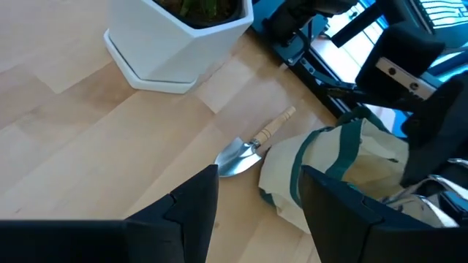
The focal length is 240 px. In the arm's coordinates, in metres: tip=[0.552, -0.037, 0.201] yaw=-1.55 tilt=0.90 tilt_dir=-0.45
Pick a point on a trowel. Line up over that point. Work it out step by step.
Trowel: pixel (238, 157)
Spot straight below the gripper: (158, 212)
Gap right in the image ≈ 0.096 m
Gap up in the image ≈ 0.077 m
Image right, in the arm's axes = (cos(yaw), sin(yaw)) = (cos(-1.55), sin(-1.55)) = (0.021, -1.000)
Image up, in the arm's axes = (-sin(yaw), cos(yaw)) = (1.000, 0.021)
Move = gap right * image right + gap up * image up = 0.096 * (0.021, -1.000) + 0.077 * (1.000, 0.021) = (0.079, -0.094) m
Target = tip + move = (0.552, -0.037) + (0.079, -0.094) = (0.631, -0.131) m
Distance to move = sqrt(0.079^2 + (-0.094)^2) = 0.123 m
Lined up before the move (within 0.02 m)? 0.123 >= 0.02, so no
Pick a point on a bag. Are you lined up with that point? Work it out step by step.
Bag: pixel (353, 150)
Spot straight below the gripper: (158, 212)
Gap right in the image ≈ 0.135 m
Gap up in the image ≈ 0.048 m
Image right, in the arm's axes = (cos(yaw), sin(yaw)) = (cos(-1.55), sin(-1.55)) = (0.021, -1.000)
Image up, in the arm's axes = (-sin(yaw), cos(yaw)) = (1.000, 0.021)
Move = gap right * image right + gap up * image up = 0.135 * (0.021, -1.000) + 0.048 * (1.000, 0.021) = (0.051, -0.134) m
Target = tip + move = (0.552, -0.037) + (0.051, -0.134) = (0.603, -0.171) m
Distance to move = sqrt(0.051^2 + (-0.134)^2) = 0.143 m
Lined up (within 0.02 m)? 0.143 >= 0.02, so no
